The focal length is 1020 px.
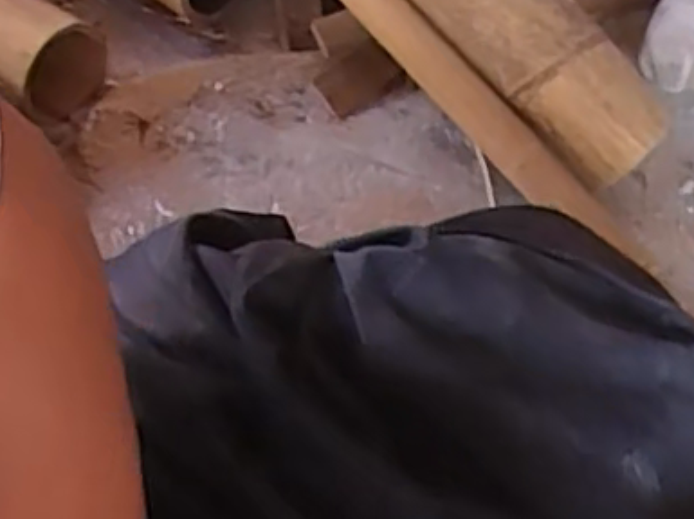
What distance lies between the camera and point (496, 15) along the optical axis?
28.07 inches

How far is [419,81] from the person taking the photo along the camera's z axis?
766 mm

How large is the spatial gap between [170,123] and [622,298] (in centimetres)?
39.2

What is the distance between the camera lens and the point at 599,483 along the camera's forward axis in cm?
48.2

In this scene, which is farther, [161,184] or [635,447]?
[161,184]

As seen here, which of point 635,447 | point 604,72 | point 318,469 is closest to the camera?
point 318,469

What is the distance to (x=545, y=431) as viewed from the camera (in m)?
0.482

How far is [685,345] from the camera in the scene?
0.536 m

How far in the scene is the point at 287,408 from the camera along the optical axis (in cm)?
44.2

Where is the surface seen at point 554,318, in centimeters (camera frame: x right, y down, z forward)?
(10.1, 2.8, 49.5)

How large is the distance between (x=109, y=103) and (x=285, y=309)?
369mm

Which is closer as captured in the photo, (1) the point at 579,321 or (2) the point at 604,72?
(1) the point at 579,321

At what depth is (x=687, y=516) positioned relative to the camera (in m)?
0.486

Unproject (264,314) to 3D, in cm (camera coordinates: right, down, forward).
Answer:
(-3.5, 2.3, 44.8)

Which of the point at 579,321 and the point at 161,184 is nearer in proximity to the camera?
the point at 579,321

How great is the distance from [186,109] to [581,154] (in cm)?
30.0

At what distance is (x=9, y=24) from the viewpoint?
718 millimetres

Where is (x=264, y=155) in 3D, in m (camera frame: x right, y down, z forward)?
(-0.060, -0.076, 0.750)

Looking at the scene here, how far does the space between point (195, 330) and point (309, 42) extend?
38.7 centimetres

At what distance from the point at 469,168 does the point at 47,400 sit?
45.4cm

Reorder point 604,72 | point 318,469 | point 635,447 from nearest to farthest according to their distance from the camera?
point 318,469 < point 635,447 < point 604,72

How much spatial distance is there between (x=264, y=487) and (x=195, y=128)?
0.399 metres

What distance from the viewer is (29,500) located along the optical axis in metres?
0.374
